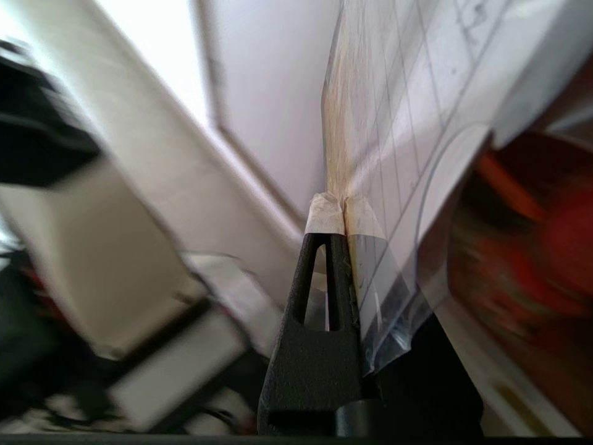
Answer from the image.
| the spot at x=273, y=43-the spot at x=40, y=316 closer to camera | The spot at x=40, y=316 |
| farther from camera (the spot at x=4, y=351 vs the spot at x=569, y=282) | The spot at x=4, y=351 |
| the spot at x=42, y=175 z distance from camera | 24.9 cm |
| depth at the spot at x=536, y=292 | 39.8 cm |
| distance camera to the spot at x=9, y=389 | 40.9 cm |
| real distance the spot at x=42, y=175 to the spot at x=536, y=292 | 44.3 cm |
